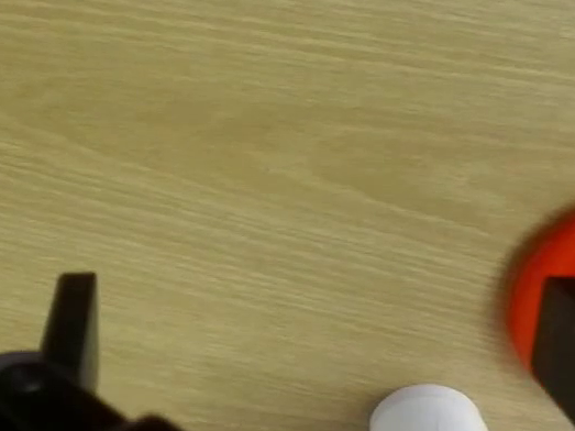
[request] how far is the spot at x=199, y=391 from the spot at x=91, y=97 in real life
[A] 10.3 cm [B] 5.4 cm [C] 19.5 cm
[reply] C
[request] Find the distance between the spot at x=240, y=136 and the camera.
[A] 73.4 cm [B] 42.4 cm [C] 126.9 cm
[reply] B
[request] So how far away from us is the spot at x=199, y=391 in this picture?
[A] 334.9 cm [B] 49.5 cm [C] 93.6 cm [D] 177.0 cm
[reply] B
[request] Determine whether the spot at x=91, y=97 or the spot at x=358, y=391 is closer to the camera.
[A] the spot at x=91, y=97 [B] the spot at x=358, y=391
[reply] A
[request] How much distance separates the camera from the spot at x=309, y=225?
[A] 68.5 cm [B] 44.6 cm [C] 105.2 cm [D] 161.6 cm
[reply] B
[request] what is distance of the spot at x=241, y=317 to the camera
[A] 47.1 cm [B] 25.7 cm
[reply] A
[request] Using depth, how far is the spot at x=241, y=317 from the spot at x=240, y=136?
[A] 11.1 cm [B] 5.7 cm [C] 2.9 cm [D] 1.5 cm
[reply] A
